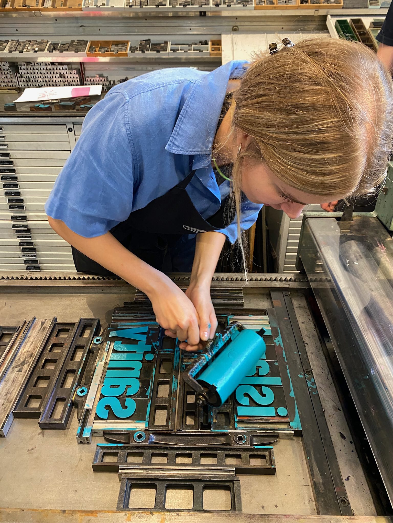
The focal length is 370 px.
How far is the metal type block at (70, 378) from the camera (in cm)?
107.2
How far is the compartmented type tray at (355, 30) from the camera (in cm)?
246.3
